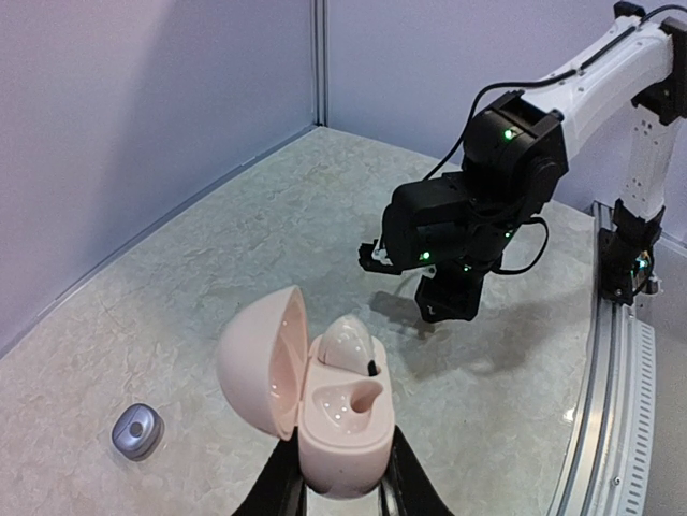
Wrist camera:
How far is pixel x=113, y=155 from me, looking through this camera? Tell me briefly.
19.9 inches, roughly.

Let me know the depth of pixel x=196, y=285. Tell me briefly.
About 19.9 inches from the camera.

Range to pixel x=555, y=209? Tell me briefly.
It's 26.0 inches away.

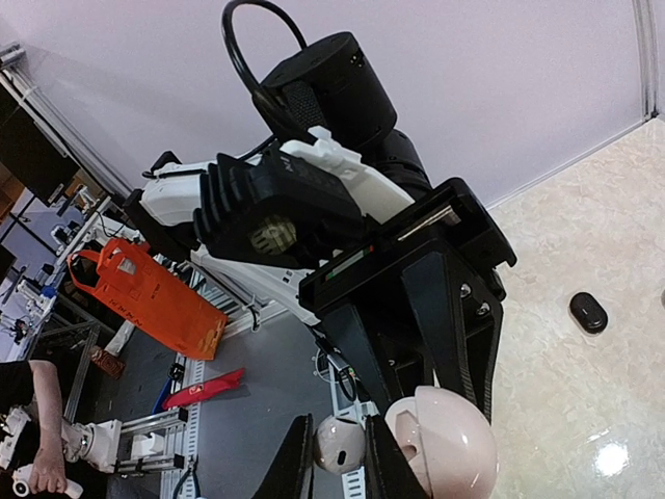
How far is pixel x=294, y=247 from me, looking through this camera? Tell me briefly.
4.8 inches, roughly.

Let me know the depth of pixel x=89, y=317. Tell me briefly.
About 113.8 inches from the camera.

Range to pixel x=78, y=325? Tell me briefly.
It's 111.1 inches away.

